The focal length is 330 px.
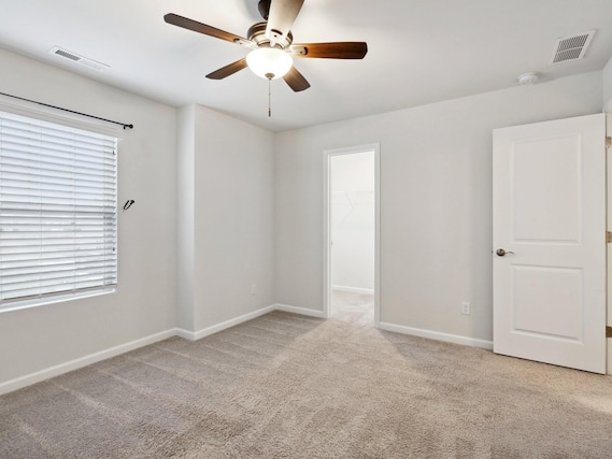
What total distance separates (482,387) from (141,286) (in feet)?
10.3

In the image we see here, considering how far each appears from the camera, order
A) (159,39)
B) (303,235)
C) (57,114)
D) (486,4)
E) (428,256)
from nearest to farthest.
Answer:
(486,4) < (159,39) < (57,114) < (428,256) < (303,235)

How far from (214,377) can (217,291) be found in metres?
1.24

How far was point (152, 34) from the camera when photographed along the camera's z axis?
221 centimetres

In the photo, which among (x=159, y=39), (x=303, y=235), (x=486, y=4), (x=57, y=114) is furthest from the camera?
(x=303, y=235)

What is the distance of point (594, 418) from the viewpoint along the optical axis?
2.02m

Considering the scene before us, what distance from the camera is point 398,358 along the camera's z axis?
296 cm

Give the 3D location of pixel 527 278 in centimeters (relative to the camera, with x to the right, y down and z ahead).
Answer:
(194, 43, 286)

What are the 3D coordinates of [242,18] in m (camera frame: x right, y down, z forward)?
(-0.38, -1.28, 2.01)

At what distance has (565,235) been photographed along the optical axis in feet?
8.85

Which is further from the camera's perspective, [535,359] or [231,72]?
[535,359]

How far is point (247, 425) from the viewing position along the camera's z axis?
201 cm

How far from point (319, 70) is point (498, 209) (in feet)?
6.55

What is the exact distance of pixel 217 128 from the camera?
3731 mm

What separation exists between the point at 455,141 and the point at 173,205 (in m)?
3.03

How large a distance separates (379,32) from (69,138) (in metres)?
2.60

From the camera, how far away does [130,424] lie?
204cm

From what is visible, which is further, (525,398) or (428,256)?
(428,256)

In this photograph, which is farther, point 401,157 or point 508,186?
point 401,157

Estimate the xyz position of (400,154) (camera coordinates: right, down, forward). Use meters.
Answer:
(1.05, -0.83, 3.62)

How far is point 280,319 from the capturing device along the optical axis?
4126 mm

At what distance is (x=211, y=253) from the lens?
12.0ft

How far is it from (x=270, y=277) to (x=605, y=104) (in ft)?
12.7
